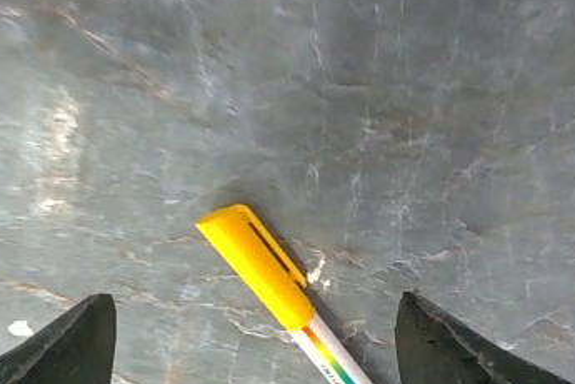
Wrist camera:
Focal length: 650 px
Is the pen near (309, 323) less than 0.1 m from the gripper's fingertips?
[A] No
[B] Yes
[B] Yes

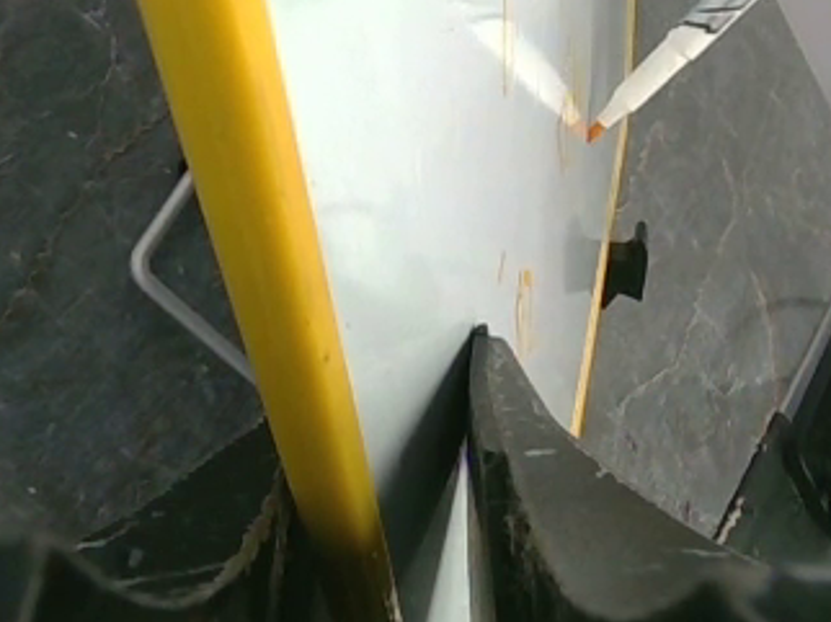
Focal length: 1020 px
Is the marker near (729, 1) less than 0.09 m from the gripper's fingertips?
[A] Yes
[B] No
[B] No

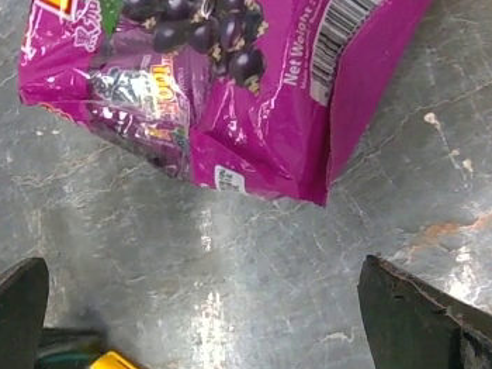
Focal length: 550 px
Is the purple candy bag near (212, 20) less than 0.05 m from the gripper's fingertips?
[A] No
[B] Yes
[A] No

